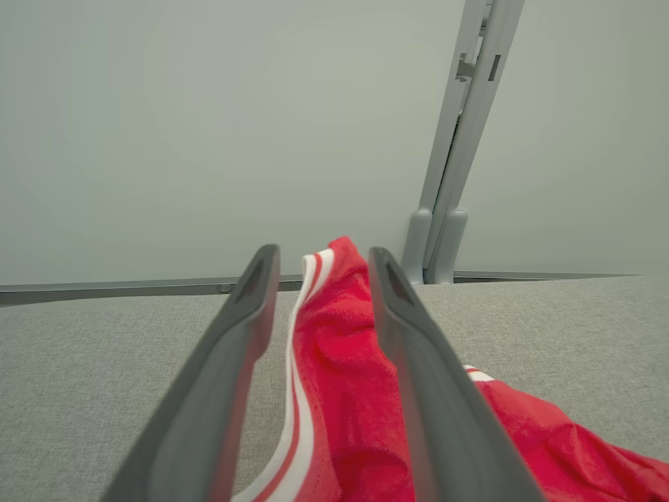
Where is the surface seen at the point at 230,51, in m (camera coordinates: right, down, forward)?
(-0.136, -0.262, 0.427)

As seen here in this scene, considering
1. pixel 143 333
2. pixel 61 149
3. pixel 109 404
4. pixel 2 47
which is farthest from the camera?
pixel 61 149

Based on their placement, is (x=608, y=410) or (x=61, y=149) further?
(x=61, y=149)

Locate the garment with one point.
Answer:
[348,390]

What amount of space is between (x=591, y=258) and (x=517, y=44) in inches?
18.38

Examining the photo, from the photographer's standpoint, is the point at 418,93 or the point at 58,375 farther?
the point at 418,93

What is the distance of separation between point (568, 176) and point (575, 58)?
0.19 metres

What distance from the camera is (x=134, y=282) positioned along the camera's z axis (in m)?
0.68

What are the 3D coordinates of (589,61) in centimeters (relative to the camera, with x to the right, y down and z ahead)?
(34.9, -25.9, 46.6)

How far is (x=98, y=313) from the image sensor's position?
11.40 inches

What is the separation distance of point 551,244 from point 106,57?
0.80 metres

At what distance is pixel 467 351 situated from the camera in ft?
0.91

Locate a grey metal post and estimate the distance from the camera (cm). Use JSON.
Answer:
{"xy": [459, 139], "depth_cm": 53.5}

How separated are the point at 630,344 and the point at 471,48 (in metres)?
0.39

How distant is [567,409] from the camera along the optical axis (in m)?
0.24

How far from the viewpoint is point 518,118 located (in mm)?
515

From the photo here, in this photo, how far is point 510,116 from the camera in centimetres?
51.2

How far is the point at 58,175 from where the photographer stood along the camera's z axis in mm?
514

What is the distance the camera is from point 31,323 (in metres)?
0.28
